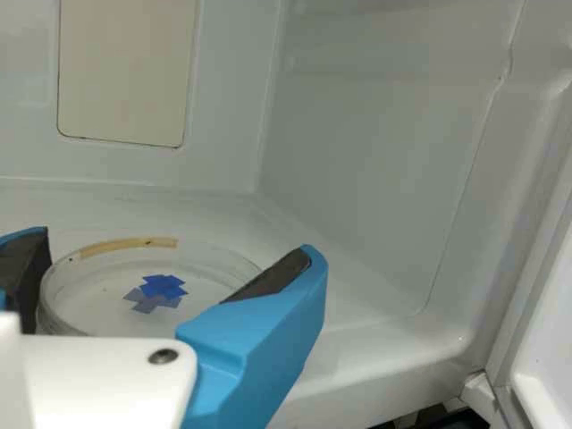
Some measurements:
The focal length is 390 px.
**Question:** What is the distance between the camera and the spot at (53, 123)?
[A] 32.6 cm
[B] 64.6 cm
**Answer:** [A]

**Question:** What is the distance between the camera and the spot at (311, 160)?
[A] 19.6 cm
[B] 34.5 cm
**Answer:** [B]

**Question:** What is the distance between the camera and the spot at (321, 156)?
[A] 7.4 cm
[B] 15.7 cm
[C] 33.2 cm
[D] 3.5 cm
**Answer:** [C]

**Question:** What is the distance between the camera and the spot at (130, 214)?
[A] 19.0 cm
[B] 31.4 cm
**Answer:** [B]

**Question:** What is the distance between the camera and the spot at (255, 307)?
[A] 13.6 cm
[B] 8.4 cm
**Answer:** [B]

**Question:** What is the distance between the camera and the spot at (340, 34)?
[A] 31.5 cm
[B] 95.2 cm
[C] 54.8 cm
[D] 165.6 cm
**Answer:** [A]

